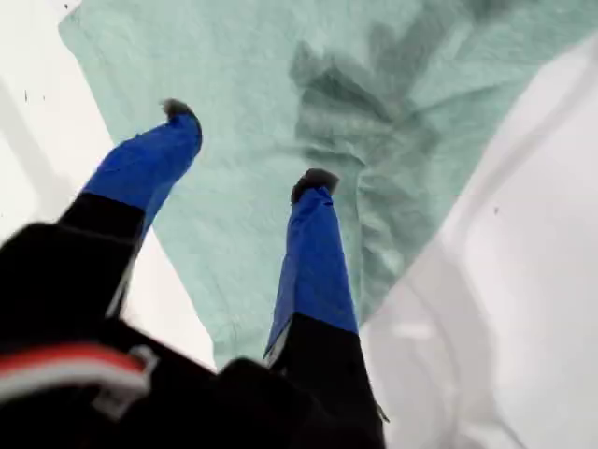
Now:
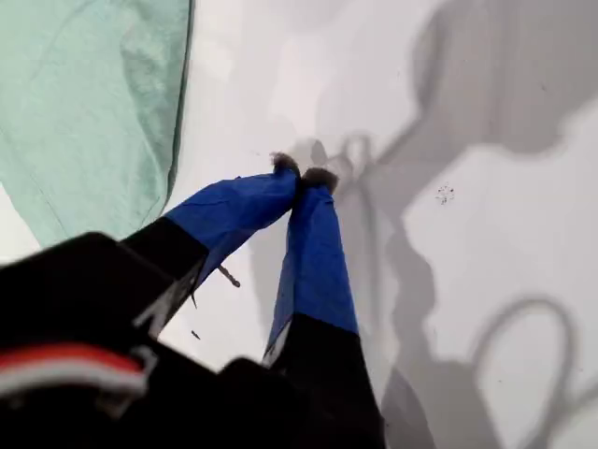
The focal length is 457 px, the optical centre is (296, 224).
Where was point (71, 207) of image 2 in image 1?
[238, 257]
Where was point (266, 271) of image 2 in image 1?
[418, 383]
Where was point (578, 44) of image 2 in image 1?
out of view
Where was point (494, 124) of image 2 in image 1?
out of view
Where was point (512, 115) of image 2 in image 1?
out of view
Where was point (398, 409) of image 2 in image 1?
out of view
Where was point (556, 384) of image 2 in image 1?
out of view
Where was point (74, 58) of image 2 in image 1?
[293, 162]
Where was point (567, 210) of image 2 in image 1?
out of view
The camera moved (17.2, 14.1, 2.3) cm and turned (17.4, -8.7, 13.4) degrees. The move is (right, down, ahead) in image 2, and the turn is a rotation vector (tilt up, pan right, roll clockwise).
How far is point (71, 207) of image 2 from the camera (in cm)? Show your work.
Same point in image 1: (238, 257)
Lens distortion: small
With the camera's turn undone = (238, 257) rotated by (-17.4, 8.7, -13.4) degrees = (333, 408)
Parallax in x = 333 - 71 = 262 px
Pixels from centre = 333 - 296 = 37 px
Depth = (focal length · move right - pixels from centre · move ahead) / parallax = (457 · 17.2 - 37 · 2.3) / 262 = (7860.4 - 85.1) / 262 = 7775.3 / 262 = 29.7 cm
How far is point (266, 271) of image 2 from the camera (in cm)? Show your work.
Same point in image 1: (418, 383)
Lens distortion: small
With the camera's turn undone = (418, 383) rotated by (-17.4, 8.7, -13.4) degrees = (586, 527)
Parallax in x = 586 - 266 = 320 px
Pixels from centre = 586 - 296 = 290 px
Depth = (focal length · move right - pixels from centre · move ahead) / parallax = (457 · 17.2 - 290 · 2.3) / 320 = (7860.4 - 667) / 320 = 7193.4 / 320 = 22.5 cm
